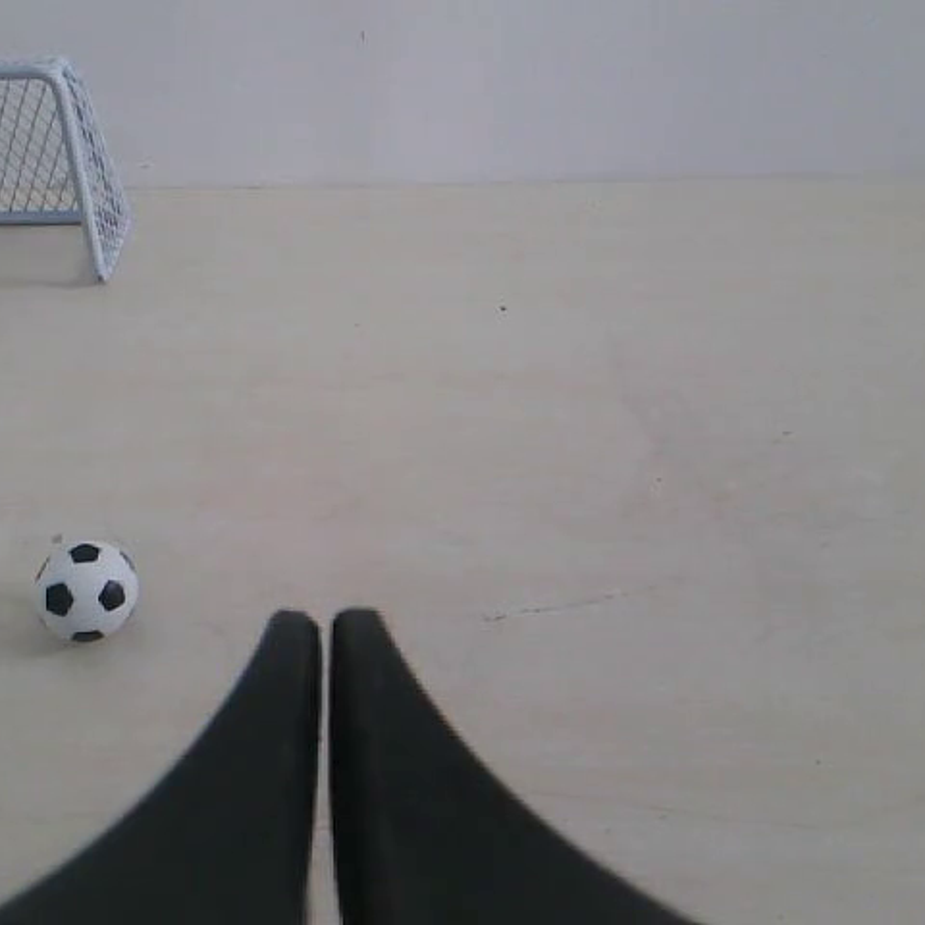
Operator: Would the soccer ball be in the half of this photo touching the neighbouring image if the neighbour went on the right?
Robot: no
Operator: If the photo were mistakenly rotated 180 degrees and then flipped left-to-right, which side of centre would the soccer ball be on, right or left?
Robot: left
